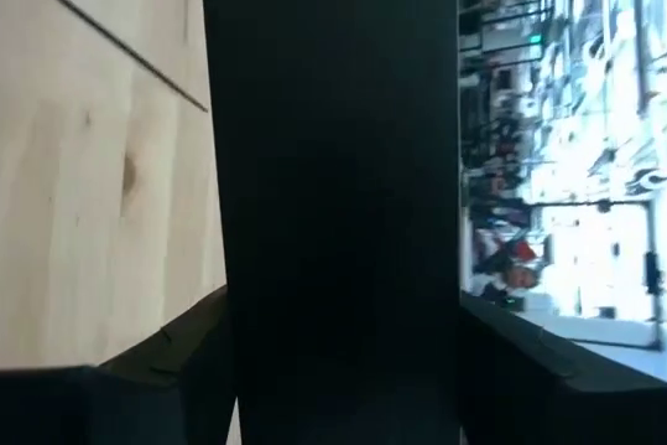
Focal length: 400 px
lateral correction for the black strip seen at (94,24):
left
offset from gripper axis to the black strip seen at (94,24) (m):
left by 0.14, up by 0.09
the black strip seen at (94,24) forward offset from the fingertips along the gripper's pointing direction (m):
0.18
